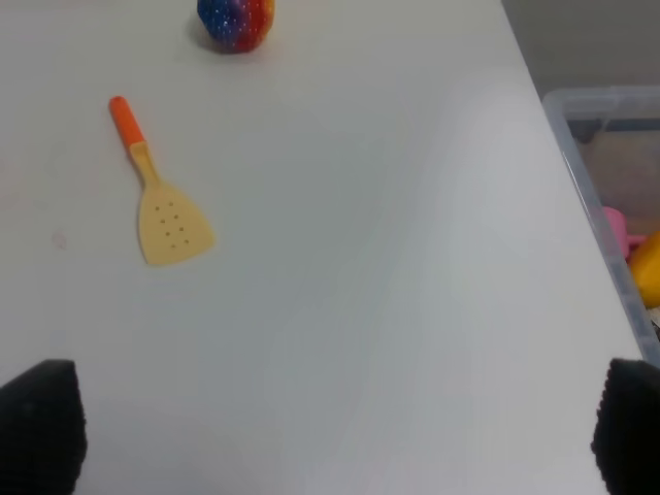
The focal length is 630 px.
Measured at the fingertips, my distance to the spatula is 35.8 cm.
